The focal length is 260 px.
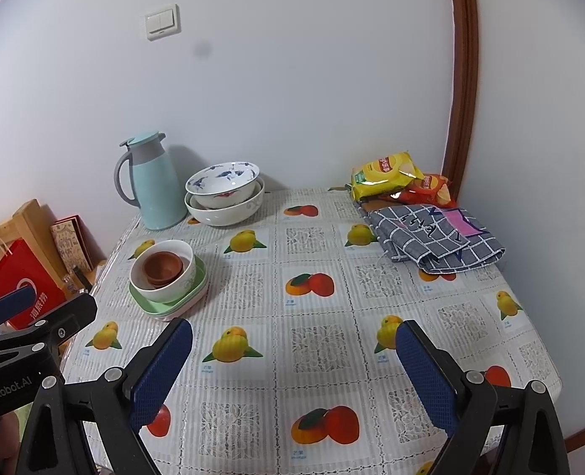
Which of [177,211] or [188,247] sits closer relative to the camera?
[188,247]

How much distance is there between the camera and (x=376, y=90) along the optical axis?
581mm

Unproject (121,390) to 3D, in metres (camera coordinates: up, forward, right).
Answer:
(-0.050, 0.060, -0.057)

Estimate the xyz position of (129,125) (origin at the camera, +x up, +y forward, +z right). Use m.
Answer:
(0.314, 0.562, -0.447)

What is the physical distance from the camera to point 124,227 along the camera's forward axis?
742mm

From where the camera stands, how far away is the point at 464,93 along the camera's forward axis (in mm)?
540

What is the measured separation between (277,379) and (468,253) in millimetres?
431

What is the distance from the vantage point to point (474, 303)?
368 millimetres

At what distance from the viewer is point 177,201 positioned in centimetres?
60.8

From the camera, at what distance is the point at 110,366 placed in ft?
1.00

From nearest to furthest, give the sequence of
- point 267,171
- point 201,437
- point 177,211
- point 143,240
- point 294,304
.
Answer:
point 201,437, point 294,304, point 143,240, point 177,211, point 267,171

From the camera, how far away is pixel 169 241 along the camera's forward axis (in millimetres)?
440

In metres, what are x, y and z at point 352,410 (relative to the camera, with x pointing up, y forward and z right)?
(-0.215, 0.264, 0.075)

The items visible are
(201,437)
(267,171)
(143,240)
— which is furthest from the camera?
(267,171)

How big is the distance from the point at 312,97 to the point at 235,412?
2.199 feet

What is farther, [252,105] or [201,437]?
[252,105]

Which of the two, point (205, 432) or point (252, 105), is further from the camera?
point (252, 105)

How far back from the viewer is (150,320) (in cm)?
38.5

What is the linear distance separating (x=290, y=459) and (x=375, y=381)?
15.2 centimetres

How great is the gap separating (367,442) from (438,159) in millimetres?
785

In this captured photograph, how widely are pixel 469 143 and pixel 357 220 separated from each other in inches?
18.12

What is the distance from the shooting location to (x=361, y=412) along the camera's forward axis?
0.26 metres

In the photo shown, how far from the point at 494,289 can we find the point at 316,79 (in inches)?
24.40
